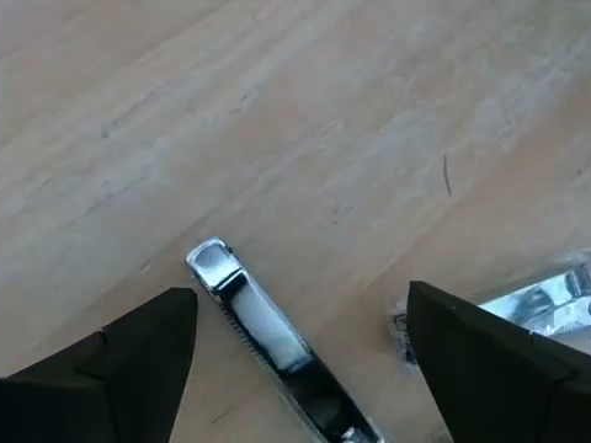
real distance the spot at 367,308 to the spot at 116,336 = 7.4 cm
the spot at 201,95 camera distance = 10.8 cm
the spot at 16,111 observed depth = 9.4 cm
